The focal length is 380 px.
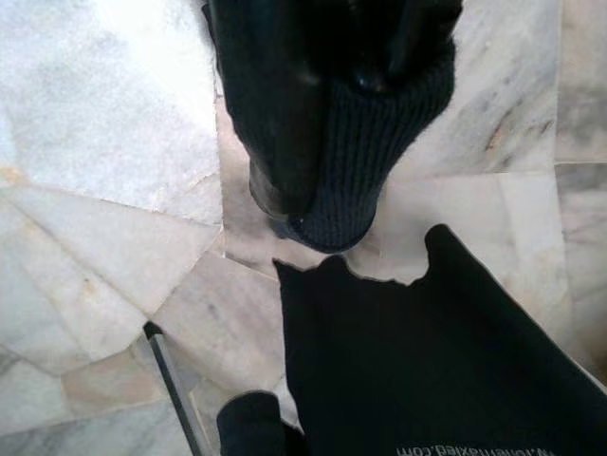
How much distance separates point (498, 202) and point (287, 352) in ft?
1.924

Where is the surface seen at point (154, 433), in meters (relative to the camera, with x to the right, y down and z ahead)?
(-0.333, 0.458, 0.847)

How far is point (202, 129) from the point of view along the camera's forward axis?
638mm

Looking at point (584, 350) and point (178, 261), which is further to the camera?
point (584, 350)

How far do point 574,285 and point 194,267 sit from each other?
0.851 m

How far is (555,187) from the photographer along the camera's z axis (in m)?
0.782

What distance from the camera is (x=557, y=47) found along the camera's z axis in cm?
68.0

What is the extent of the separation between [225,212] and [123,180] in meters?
0.177

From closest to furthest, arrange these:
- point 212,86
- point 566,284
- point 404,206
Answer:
point 212,86 → point 404,206 → point 566,284

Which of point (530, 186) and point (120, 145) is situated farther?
point (530, 186)

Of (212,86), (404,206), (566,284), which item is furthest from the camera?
(566,284)

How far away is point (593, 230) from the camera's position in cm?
83.7

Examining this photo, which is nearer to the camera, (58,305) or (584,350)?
(58,305)

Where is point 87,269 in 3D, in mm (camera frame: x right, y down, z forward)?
(-393, 74, 696)

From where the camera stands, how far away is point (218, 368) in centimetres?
80.8

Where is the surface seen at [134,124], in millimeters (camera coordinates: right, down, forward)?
(-274, -169, 621)

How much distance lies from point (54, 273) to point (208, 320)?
290mm

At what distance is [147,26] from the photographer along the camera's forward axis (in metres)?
0.576

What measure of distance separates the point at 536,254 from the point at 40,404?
1.102 m

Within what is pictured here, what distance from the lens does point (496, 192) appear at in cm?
76.5

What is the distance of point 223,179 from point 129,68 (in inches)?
8.67

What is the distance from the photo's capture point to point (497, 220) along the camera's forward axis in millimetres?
789

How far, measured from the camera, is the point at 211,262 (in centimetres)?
72.2
